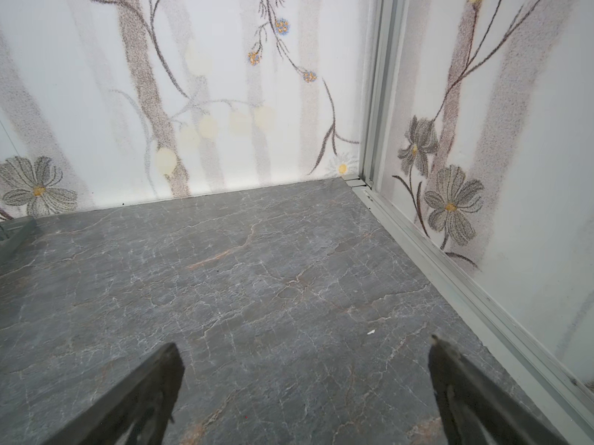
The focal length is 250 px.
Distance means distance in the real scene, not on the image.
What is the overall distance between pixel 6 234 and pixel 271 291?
0.390 meters

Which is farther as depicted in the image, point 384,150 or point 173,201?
point 384,150

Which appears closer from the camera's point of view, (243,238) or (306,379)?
(306,379)

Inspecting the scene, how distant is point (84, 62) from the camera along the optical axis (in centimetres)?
37.1

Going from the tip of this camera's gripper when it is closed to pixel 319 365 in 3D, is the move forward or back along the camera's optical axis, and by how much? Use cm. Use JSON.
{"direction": "forward", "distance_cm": 11.9}

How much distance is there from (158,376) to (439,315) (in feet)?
0.825

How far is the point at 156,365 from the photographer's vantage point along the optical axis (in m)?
0.082

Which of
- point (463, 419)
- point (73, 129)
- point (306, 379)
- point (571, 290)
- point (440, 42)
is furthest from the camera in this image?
point (73, 129)

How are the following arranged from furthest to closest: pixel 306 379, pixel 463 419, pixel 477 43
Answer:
pixel 477 43 > pixel 306 379 > pixel 463 419

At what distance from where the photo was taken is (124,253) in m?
0.335

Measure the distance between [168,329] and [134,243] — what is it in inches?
6.25

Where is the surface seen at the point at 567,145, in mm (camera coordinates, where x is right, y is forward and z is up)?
(242, 215, 64)

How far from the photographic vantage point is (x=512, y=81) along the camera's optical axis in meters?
0.249

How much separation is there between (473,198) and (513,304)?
124 millimetres

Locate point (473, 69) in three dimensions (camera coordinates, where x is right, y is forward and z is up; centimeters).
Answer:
(21.1, 28.8, 17.1)

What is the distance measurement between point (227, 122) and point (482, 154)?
1.294 ft

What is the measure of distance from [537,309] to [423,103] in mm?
289

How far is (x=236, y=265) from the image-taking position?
0.312m

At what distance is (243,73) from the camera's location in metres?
0.425

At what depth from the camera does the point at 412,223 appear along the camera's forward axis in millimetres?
443

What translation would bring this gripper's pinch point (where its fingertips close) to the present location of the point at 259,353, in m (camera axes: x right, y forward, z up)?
(-0.034, 0.129, -0.060)

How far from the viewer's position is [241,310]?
0.857 feet

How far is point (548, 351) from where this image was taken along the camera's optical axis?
0.837ft

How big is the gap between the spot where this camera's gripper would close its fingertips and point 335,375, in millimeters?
136

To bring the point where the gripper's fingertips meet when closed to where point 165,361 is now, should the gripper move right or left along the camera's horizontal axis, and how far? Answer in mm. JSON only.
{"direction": "left", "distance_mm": 46}

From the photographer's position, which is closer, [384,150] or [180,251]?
[180,251]

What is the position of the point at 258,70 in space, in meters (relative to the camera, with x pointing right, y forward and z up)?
(-0.065, 0.427, 0.246)
